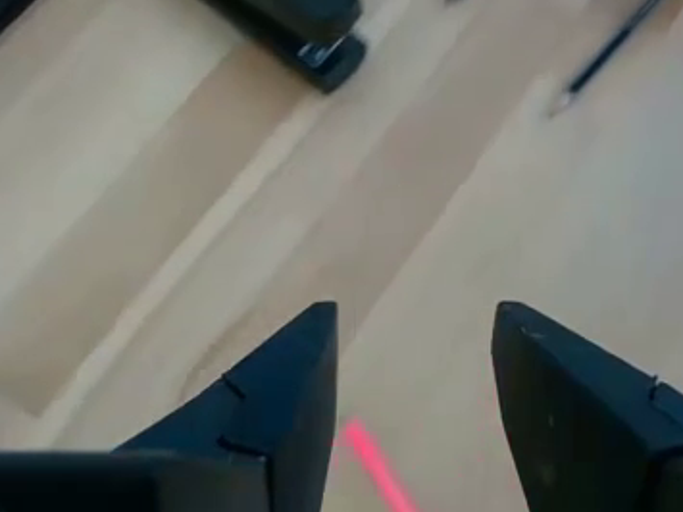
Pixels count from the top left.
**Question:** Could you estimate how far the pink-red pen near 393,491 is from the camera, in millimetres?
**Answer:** 284 millimetres

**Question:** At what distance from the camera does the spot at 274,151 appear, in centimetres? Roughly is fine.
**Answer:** 31 centimetres

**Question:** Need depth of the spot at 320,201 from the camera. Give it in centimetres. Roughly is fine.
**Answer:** 31 centimetres

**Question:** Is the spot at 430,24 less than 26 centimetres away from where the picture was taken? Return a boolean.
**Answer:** false

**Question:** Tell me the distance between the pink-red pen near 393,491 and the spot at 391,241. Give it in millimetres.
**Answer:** 116 millimetres

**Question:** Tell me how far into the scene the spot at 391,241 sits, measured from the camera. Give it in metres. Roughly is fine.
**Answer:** 0.31 metres

